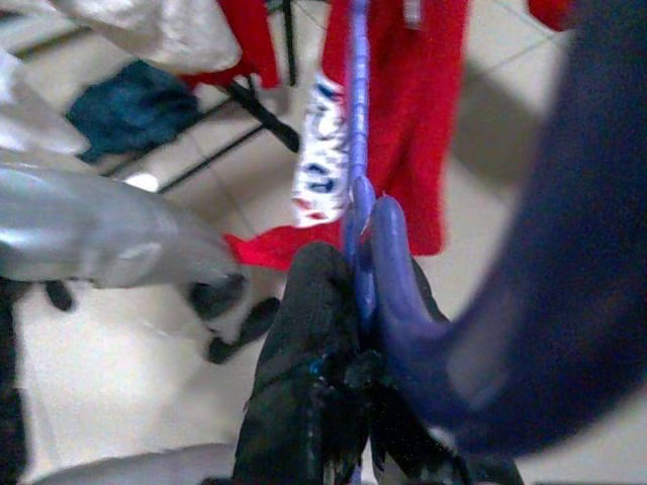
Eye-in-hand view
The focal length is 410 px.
(1) What's the camera depth reading for the spot at pixel <30, 208> (centimetres)? Reply in plain English.
Solution: Depth: 31.4 cm.
(2) Give me the depth of the spot at pixel <267, 341>. I need it in centimetres. Reply in plain English.
Solution: Depth: 6.7 cm.
(3) Checking: how far is the spot at pixel <170, 352> from my camera right now (centimetres)? Reply in plain English.
Solution: 87.9 cm, roughly.
(4) how far away is the spot at pixel <47, 317> from the camera in this shot
I need it in centimetres. Reply in plain English.
Solution: Estimated at 93.7 cm.
(5) depth from camera for the spot at pixel <180, 385>
I need it in centimetres. Reply in plain English.
Solution: 85.3 cm from the camera.
(6) Measure how far the spot at pixel <47, 317> and the spot at pixel <170, 352> are from each other. I need it in centimetres. Reply in plain English.
Solution: Approximately 32.0 cm.
